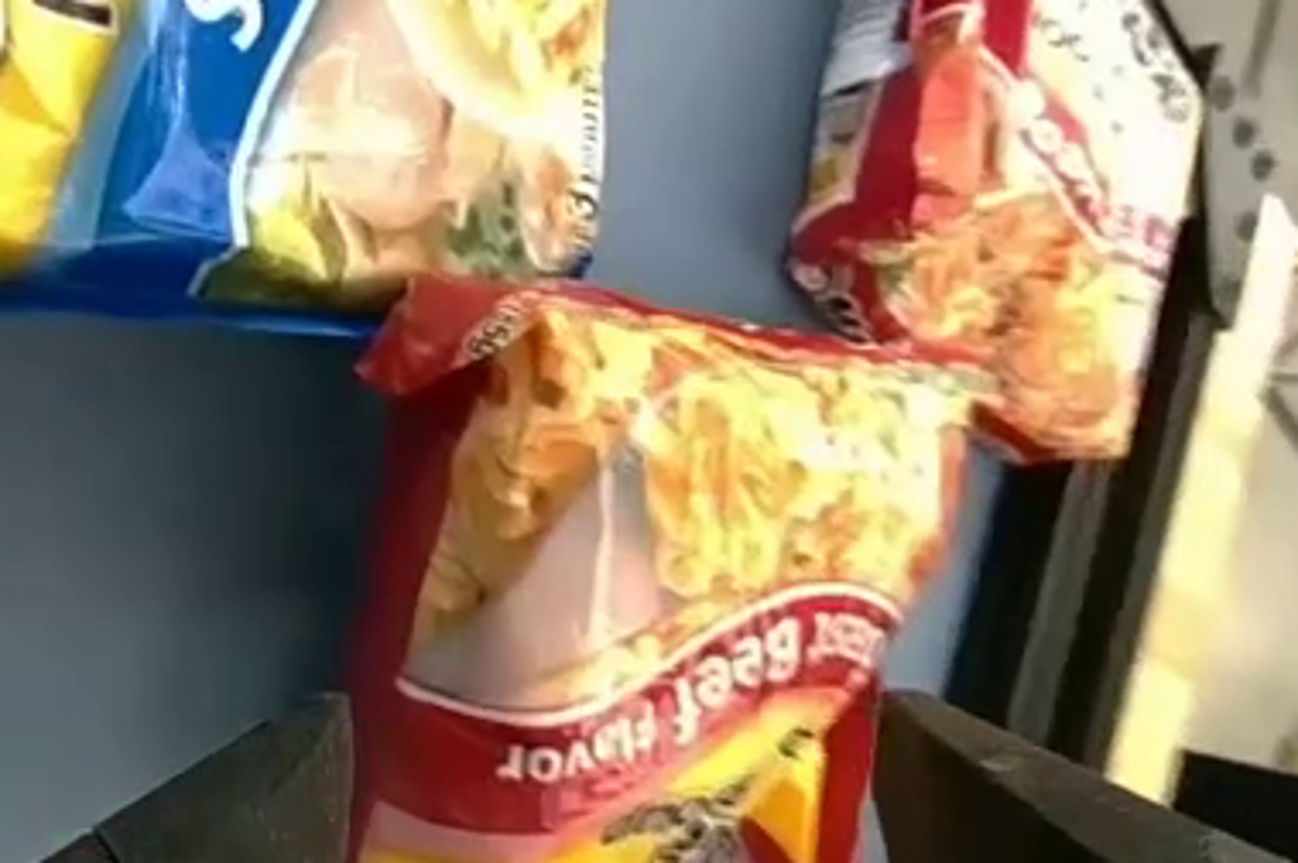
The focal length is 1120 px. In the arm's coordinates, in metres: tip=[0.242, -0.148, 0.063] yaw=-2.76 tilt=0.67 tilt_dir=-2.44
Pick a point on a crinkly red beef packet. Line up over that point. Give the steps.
Crinkly red beef packet: at (628, 652)
Spot straight below the gripper: (481, 687)
Gap right in the image ≈ 0.018 m
Gap up in the image ≈ 0.002 m
Image right, in the arm's axes = (cos(yaw), sin(yaw)) = (cos(-2.76), sin(-2.76)) = (-0.928, -0.372)
Image up, in the arm's axes = (-sin(yaw), cos(yaw)) = (0.372, -0.928)
Move = gap right · image right + gap up · image up = 0.018 · (-0.928, -0.372) + 0.002 · (0.372, -0.928) = (-0.016, -0.009) m
Target = tip + move = (0.242, -0.148) + (-0.016, -0.009) = (0.226, -0.157) m
Length of the move = √((-0.016)² + (-0.009)²) = 0.018 m
Lined up before moving (within 0.02 m)? 0.018 < 0.02, so yes
